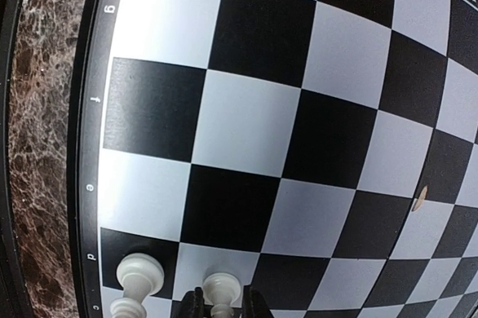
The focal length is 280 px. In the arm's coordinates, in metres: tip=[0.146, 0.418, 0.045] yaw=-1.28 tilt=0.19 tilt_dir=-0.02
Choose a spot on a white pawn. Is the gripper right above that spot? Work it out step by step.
White pawn: pixel (223, 288)
Going straight down, the gripper lands at: (222, 295)
Offset right in the image ≈ 0.001 m
Offset up in the image ≈ 0.002 m
Image right, in the arm's axes = (cos(yaw), sin(yaw)) = (cos(-1.28), sin(-1.28)) = (0.287, -0.958)
Image up, in the arm's axes = (-sin(yaw), cos(yaw)) = (0.958, 0.287)
Move = offset right · image right + offset up · image up = 0.001 · (0.287, -0.958) + 0.002 · (0.958, 0.287) = (0.002, 0.000) m
New position = tip + move = (0.146, 0.418) + (0.002, 0.000) = (0.148, 0.418) m
Length of the move = √(0.002² + 0.000²) = 0.002 m
Lined up (within 0.02 m)? 0.002 < 0.02, so yes
